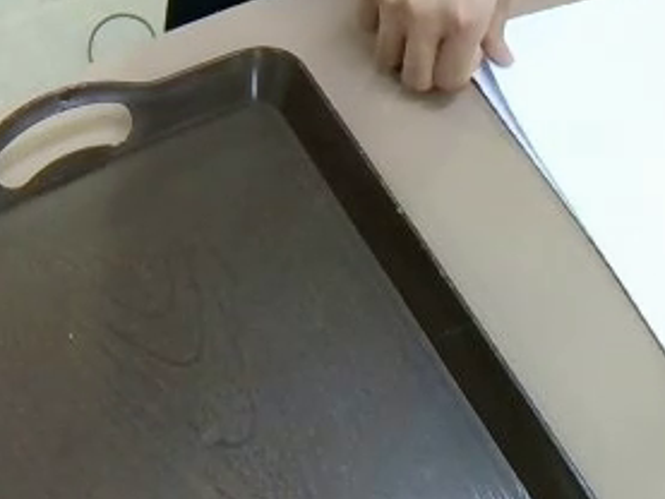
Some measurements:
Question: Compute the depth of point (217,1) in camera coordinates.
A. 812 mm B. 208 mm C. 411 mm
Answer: A

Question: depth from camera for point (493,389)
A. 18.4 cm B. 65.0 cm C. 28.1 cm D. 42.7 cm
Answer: D

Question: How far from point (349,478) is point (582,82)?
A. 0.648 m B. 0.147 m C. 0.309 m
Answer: C

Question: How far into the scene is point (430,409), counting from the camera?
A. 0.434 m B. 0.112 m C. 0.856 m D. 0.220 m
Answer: A

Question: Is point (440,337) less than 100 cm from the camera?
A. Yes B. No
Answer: A

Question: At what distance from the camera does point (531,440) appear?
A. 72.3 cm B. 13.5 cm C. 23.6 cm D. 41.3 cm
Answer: D

